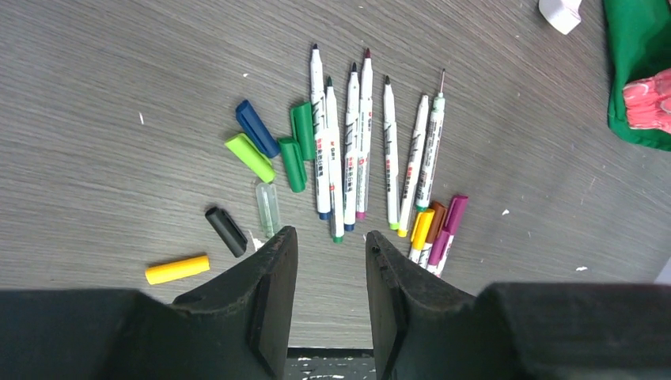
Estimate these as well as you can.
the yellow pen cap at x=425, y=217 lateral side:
right
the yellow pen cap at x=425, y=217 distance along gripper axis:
0.106 meters
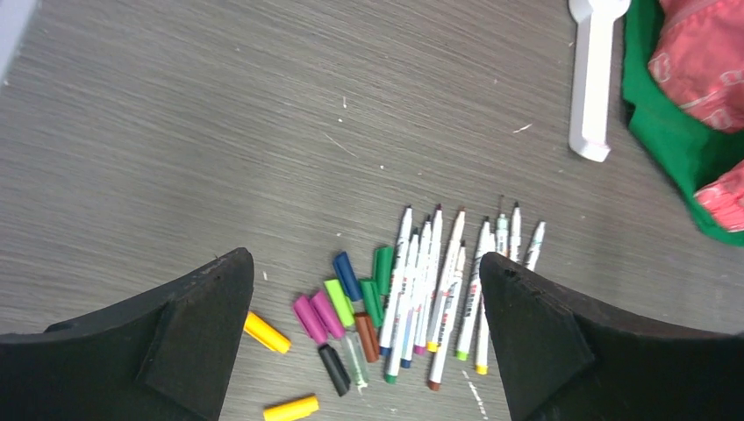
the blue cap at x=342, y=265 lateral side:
left
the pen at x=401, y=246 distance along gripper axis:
0.109 meters
